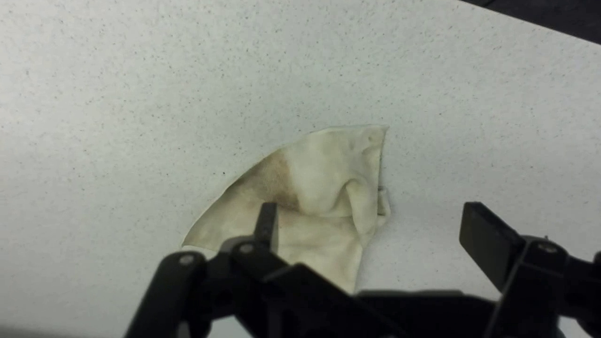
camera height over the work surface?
The camera is at 0.374m.
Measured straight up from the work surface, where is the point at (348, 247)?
Its height is 0.015m.
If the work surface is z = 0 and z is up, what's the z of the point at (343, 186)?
Its height is 0.025m.
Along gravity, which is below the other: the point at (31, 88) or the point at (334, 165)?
It's the point at (31, 88).
